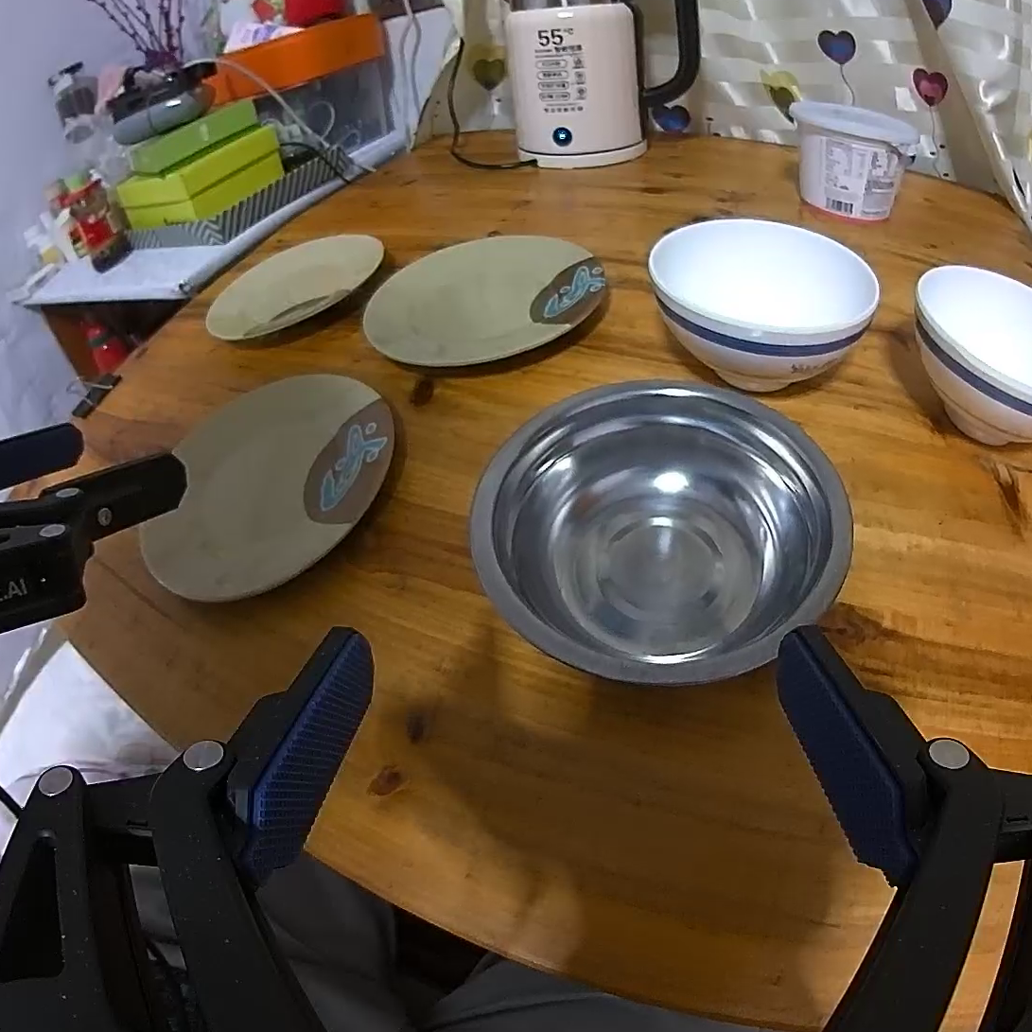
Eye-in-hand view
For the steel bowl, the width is 5.0in.
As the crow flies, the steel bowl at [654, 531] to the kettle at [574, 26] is 19.5in.
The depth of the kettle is 17.1in.
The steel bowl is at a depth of 9.0in.
